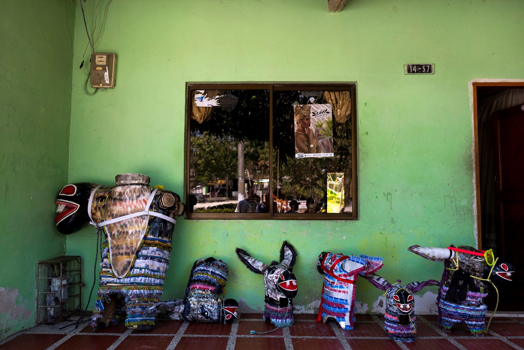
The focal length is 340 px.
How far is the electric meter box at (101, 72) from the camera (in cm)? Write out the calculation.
Edges: (102, 53), (102, 87)
True size: about 36.4 cm
Size in pixels = 87 - 53 = 34 px
Distance = focal length * true size / size in pixels = 340 * 36.4 / 34 = 364.0 cm
